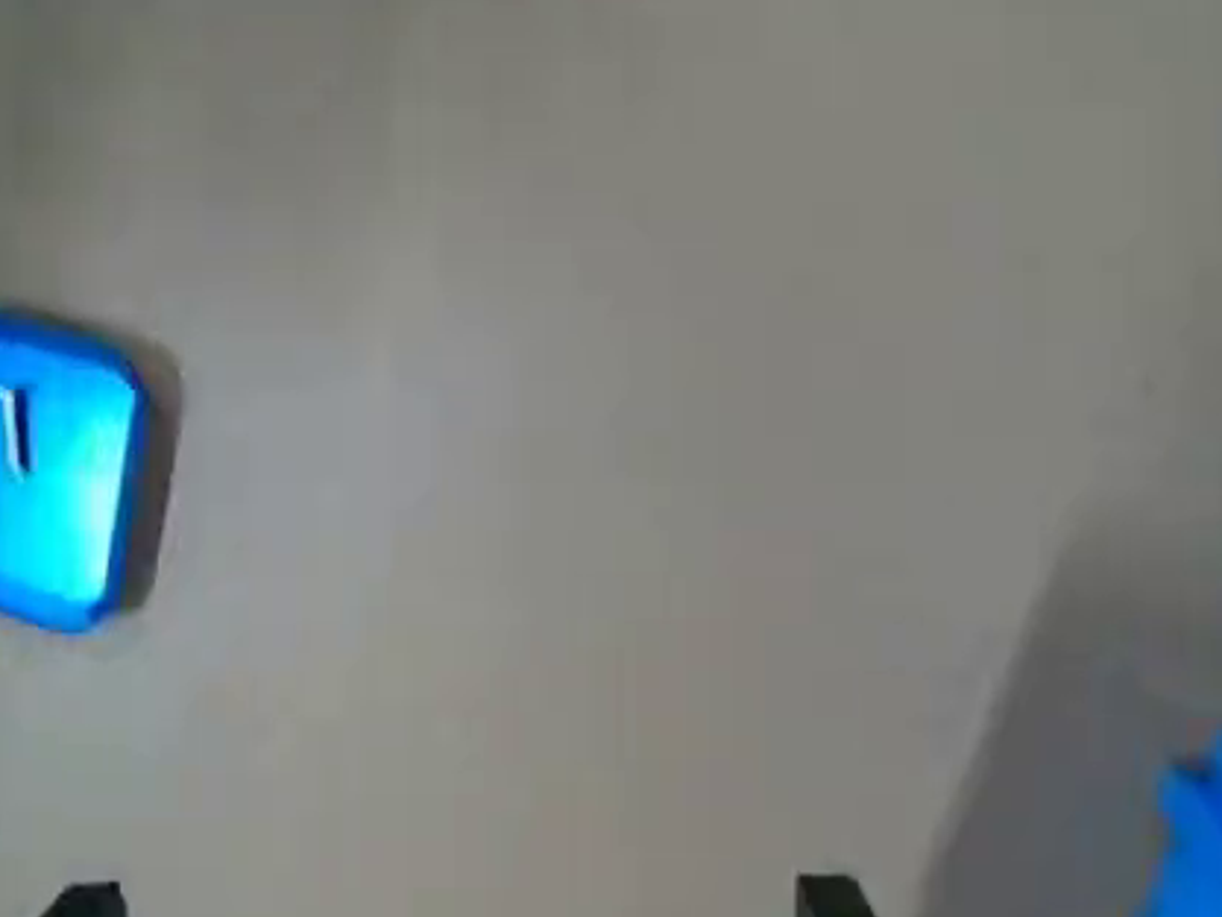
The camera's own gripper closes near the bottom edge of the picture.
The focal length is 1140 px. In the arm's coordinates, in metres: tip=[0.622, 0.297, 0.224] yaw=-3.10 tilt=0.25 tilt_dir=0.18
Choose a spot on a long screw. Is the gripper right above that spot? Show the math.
Long screw: pixel (21, 432)
Where the gripper would land: (678, 556)
Offset right in the image ~ -0.239 m
Offset up in the image ~ 0.038 m
Image right, in the arm's axes = (cos(yaw), sin(yaw)) = (cos(-3.10), sin(-3.10)) = (-0.999, -0.042)
Image up, in the arm's axes = (-sin(yaw), cos(yaw)) = (0.042, -0.999)
Move = offset right * image right + offset up * image up = -0.239 * (-0.999, -0.042) + 0.038 * (0.042, -0.999) = (0.240, -0.028) m
Target = tip + move = (0.622, 0.297) + (0.240, -0.028) = (0.862, 0.269) m
Length of the move = sqrt(0.240**2 + (-0.028)**2) = 0.242 m
Lined up (within 0.02 m)? 0.242 >= 0.02, so no
